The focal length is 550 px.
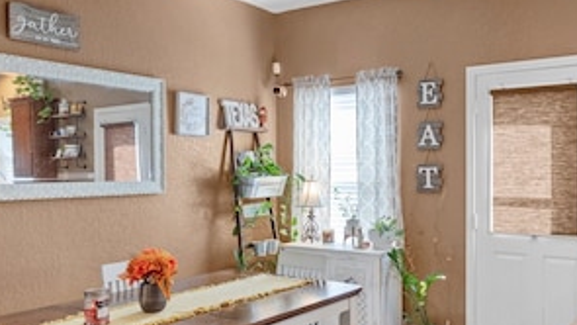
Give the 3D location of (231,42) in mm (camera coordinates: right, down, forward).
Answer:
(-424, -950, 4449)

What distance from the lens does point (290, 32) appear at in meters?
4.75

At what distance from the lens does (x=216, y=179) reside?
14.0 ft

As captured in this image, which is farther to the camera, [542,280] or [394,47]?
[394,47]

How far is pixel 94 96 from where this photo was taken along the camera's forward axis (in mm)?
3542

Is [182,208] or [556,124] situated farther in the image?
[182,208]

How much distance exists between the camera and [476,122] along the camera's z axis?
370 centimetres

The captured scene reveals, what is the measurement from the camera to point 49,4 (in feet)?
11.0

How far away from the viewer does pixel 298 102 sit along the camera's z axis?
15.1ft

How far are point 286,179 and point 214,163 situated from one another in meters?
0.64

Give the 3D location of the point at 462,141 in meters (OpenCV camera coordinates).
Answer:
(1.25, -0.15, 3.78)

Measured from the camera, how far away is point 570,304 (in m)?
3.29

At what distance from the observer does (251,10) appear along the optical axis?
4632 mm

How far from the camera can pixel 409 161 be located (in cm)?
404

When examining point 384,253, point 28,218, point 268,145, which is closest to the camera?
point 28,218

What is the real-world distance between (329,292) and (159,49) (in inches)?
84.4

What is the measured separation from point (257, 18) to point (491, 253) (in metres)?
2.68

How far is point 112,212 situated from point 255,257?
1239mm

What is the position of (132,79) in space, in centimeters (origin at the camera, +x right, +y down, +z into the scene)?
(-98, -53, 369)

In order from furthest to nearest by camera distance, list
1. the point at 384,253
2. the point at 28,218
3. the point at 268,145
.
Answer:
the point at 268,145
the point at 384,253
the point at 28,218

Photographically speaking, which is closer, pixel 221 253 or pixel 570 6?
pixel 570 6

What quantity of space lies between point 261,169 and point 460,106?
160cm

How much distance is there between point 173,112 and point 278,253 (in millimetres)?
1355
